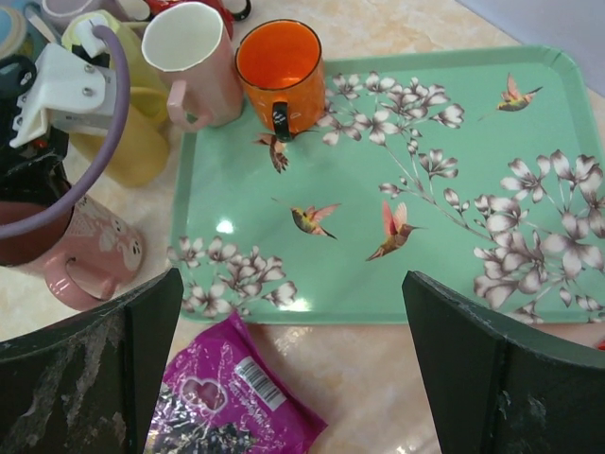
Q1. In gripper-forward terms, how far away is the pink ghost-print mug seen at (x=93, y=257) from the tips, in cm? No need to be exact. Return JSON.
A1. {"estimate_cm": 11}

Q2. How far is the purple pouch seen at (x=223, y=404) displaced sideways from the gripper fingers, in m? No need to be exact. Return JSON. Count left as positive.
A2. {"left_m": 0.06}

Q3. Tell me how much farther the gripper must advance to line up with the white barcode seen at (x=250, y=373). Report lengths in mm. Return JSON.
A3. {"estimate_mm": 24}

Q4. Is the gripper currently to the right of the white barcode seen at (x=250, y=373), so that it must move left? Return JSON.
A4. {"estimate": true}

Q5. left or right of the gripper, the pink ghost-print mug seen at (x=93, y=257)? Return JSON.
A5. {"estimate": "left"}

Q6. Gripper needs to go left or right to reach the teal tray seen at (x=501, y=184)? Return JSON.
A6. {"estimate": "right"}

